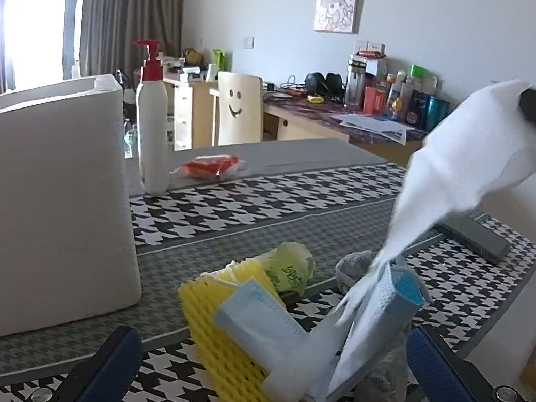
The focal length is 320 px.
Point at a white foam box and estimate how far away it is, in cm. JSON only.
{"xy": [12, 188], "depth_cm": 13.5}
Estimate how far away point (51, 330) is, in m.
0.190
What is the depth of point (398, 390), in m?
0.164
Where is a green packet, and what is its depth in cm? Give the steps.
Pixel: (287, 265)
Edge pixels: (277, 247), (304, 289)
Apparent span = √((304 − 277)² + (289 − 247)²) = 50 px
Real span ≈ 4.1 cm
Distance from the camera = focal length × real span ÷ apparent span = 320 × 4.1 ÷ 50 = 26.2 cm
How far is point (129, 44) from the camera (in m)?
2.813
